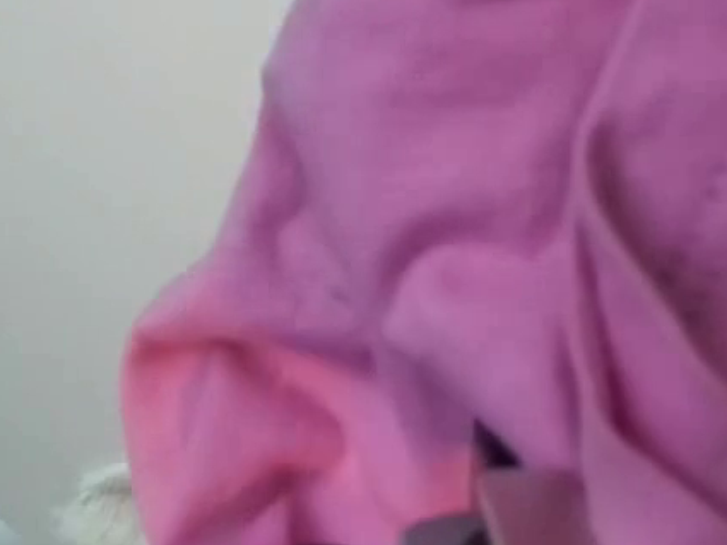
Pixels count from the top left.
Operator: Distance from camera: which is greater, the pink shirt at (x=524, y=38) or the spot at (x=630, y=434)?
Robot: pink shirt at (x=524, y=38)
Operator: Does the spot at (x=568, y=542) appear deeper in the image than the spot at (x=153, y=212)? Answer yes or no.
Robot: No
Operator: Which sits closer to the camera, the spot at (x=139, y=29) or the spot at (x=537, y=542), in this frame?
Robot: spot at (x=537, y=542)
Operator: Please report the distance between the lens and the spot at (x=230, y=123). Report lengths in mm. Digits only.
Robot: 593
Operator: Straight-line distance, the pink shirt at (x=524, y=38) to the spot at (x=125, y=125)? Report lengths in mm. Digits only.
Robot: 489
Operator: Judging from the image, how far is the spot at (x=537, y=542) from the spot at (x=139, y=29)? Report lengths in mm. Digits only.
Robot: 491
Operator: the depth at the spot at (x=125, y=125)? Report lengths in mm. Digits only.
Robot: 608
